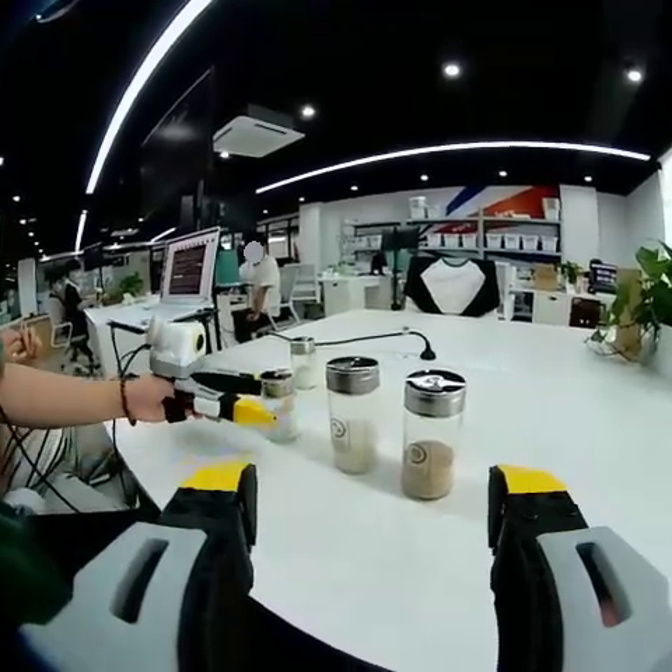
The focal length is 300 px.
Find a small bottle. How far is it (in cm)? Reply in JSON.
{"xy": [433, 392], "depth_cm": 22.7}
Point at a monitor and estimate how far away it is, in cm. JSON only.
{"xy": [189, 262], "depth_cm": 81.9}
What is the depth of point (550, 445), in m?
0.32
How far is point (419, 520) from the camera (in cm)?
23.0
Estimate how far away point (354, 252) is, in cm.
580.9
